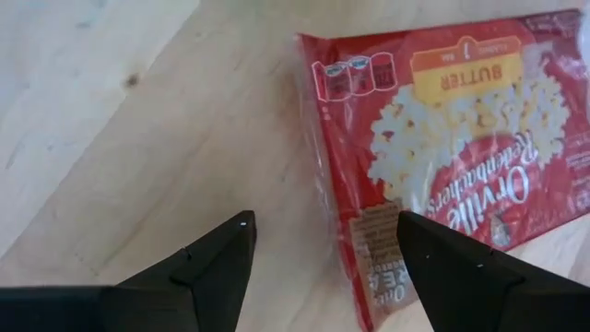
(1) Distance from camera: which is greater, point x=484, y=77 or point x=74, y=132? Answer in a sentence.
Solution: Checking point x=484, y=77 against point x=74, y=132, the farther from the camera turns out to be point x=484, y=77.
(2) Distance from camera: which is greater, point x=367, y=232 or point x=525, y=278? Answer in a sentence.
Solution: Checking point x=367, y=232 against point x=525, y=278, the farther from the camera turns out to be point x=367, y=232.
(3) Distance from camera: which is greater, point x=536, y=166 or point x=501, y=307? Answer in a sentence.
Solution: Checking point x=536, y=166 against point x=501, y=307, the farther from the camera turns out to be point x=536, y=166.
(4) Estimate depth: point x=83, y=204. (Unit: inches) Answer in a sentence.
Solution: Measured from the camera, point x=83, y=204 is 3.6 inches away.
